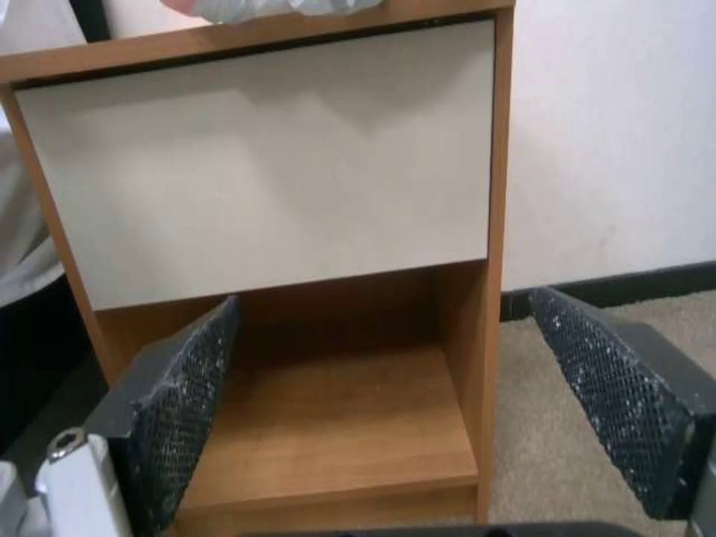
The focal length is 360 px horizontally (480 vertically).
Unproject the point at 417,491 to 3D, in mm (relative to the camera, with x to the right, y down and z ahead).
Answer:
(77, 209, 467)

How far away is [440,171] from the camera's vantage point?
31.0 centimetres

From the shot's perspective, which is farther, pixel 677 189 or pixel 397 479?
pixel 677 189

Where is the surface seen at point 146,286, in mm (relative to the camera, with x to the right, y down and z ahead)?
(-200, 8, 343)

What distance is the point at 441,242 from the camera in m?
0.332

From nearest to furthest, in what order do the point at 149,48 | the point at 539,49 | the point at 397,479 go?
the point at 149,48
the point at 397,479
the point at 539,49

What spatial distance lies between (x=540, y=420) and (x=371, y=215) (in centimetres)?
41.3

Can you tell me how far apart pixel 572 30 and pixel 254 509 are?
70.8cm

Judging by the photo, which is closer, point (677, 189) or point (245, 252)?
point (245, 252)

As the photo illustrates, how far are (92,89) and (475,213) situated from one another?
0.322 m

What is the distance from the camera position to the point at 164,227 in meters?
0.324

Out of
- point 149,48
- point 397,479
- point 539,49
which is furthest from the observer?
point 539,49

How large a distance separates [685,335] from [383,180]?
0.666m

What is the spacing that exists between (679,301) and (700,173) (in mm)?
185

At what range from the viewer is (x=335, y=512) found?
0.465 m

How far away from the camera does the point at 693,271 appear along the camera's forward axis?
72.4cm

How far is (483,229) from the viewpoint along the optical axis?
327mm

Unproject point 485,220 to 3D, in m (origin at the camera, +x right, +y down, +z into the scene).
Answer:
(0.114, -0.036, 0.324)

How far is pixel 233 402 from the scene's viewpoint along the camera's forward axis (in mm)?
563

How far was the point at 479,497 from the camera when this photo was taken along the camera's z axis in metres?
0.444

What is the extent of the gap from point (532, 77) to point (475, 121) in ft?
1.294

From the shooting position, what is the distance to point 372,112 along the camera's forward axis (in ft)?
0.959
